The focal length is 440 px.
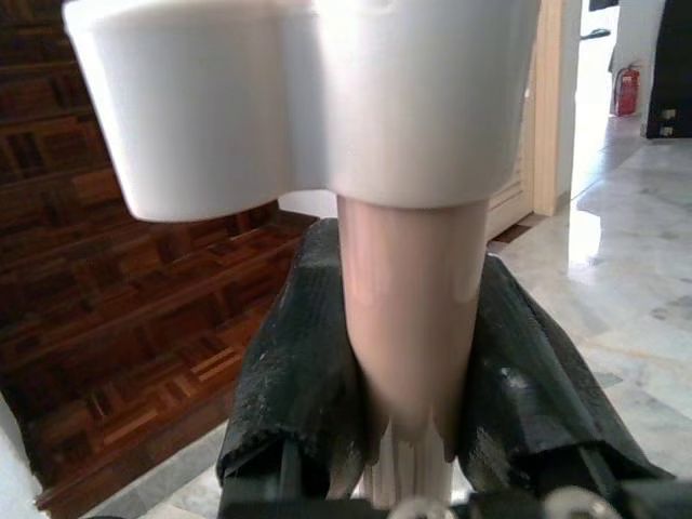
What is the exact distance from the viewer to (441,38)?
6.3cm

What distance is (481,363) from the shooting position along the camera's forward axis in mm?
64

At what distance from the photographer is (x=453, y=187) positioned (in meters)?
0.077

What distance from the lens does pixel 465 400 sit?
67 mm

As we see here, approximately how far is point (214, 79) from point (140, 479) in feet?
3.548

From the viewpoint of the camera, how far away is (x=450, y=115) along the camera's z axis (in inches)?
2.76

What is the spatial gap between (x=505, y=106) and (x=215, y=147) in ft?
0.166

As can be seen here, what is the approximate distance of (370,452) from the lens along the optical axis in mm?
69

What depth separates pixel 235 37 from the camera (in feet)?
0.230

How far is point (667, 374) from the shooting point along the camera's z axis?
1.049 m

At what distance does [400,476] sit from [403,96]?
0.060 m

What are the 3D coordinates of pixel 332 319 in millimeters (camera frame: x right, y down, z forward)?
(-2, 10, 66)

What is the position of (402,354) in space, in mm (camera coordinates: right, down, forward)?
(8, 14, 60)

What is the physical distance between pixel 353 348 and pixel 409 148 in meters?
0.034

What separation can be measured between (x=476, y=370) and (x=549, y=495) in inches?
1.52

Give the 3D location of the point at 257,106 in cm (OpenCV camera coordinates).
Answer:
(-1.6, -2.6, 7.6)

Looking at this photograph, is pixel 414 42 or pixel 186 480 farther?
pixel 186 480

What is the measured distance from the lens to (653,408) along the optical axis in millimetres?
973

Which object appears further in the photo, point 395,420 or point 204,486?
point 204,486

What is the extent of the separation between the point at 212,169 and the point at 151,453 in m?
1.042
